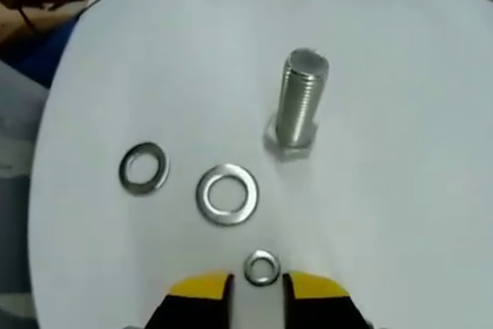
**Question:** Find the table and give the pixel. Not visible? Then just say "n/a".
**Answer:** x=451, y=172

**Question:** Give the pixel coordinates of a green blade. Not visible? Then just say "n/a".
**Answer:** n/a

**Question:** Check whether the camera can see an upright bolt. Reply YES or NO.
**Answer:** YES

